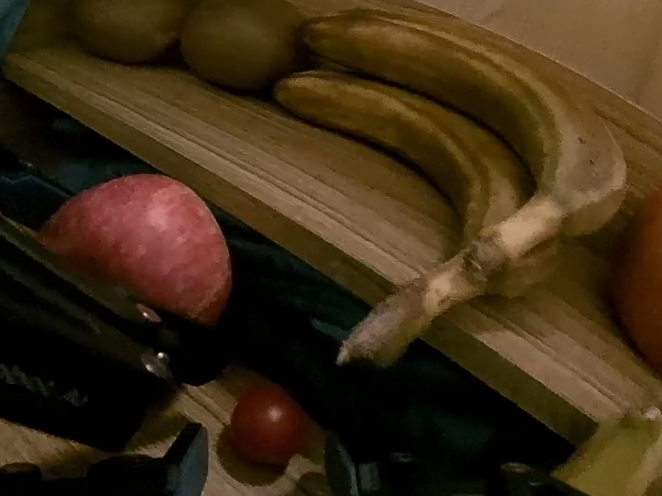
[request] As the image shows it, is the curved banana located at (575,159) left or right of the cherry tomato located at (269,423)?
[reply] right
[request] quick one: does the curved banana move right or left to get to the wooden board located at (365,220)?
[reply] left
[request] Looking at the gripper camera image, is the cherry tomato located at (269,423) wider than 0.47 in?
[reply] Yes.
